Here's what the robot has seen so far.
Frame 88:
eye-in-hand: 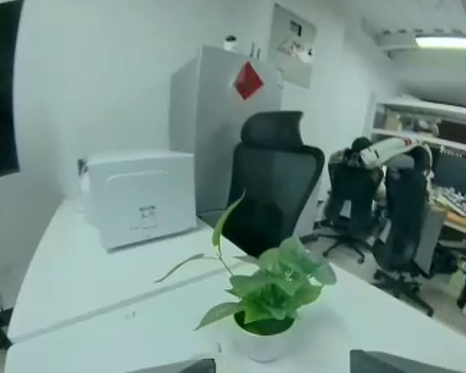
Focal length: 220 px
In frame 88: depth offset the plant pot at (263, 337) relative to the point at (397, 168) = -32.4 in
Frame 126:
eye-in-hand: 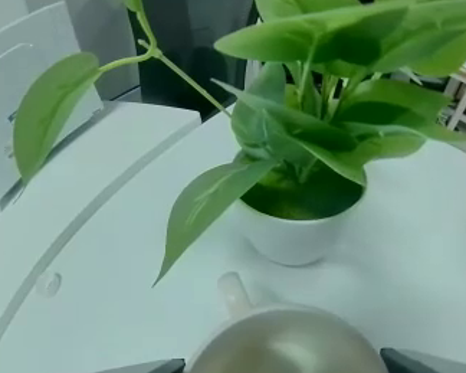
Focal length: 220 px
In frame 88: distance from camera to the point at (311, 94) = 72.0 in
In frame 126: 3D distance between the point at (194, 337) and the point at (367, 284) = 6.0 in
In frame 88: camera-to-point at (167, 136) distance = 57.0 in
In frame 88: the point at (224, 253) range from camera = 23.1 in
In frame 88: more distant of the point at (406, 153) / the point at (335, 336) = the point at (406, 153)
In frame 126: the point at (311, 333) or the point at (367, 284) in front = the point at (311, 333)
